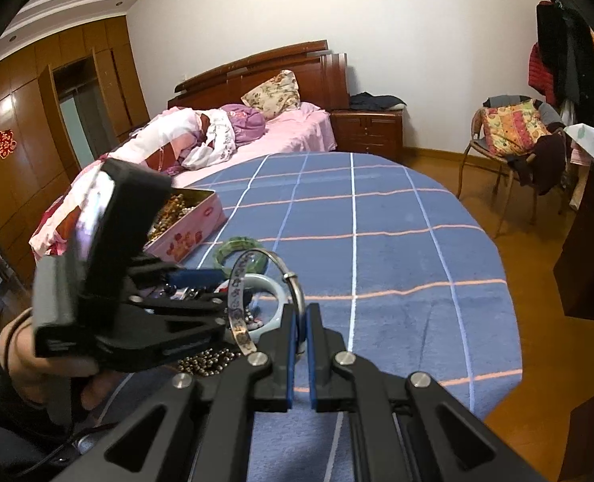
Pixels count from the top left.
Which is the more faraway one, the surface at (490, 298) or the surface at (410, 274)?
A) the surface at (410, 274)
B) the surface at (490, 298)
A)
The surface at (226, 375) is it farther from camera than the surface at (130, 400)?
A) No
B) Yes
A)
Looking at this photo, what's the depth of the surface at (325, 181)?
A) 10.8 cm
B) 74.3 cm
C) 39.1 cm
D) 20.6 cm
C)
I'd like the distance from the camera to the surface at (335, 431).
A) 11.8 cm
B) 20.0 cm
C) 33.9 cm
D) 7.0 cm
A)
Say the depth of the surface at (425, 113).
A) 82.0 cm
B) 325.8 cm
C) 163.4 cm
C)
